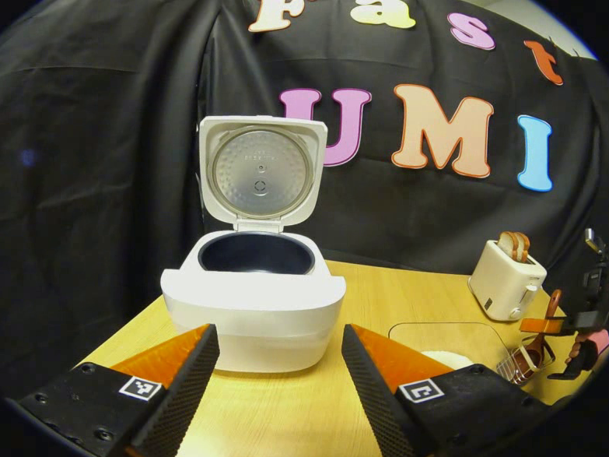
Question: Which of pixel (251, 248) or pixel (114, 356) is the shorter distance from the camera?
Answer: Pixel (114, 356).

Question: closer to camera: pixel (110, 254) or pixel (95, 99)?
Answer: Pixel (95, 99).

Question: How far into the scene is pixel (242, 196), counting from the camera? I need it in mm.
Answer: 448mm.

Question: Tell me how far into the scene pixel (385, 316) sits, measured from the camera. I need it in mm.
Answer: 464mm.

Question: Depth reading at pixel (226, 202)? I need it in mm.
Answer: 449mm.

